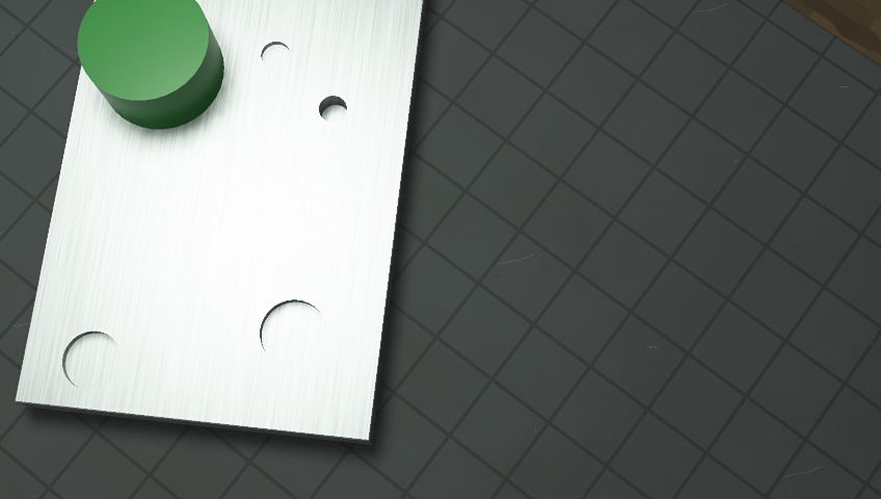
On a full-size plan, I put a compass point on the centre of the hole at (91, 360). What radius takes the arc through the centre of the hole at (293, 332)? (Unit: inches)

3.3

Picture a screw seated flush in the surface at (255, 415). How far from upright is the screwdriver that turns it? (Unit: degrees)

0

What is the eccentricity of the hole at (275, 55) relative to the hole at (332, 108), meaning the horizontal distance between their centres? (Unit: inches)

1.4

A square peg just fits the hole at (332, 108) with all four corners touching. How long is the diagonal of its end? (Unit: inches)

0.5

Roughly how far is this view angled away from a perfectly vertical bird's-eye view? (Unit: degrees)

14

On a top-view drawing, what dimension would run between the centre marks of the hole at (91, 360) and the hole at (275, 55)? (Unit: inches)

6.1

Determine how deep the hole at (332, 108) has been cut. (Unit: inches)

0.4

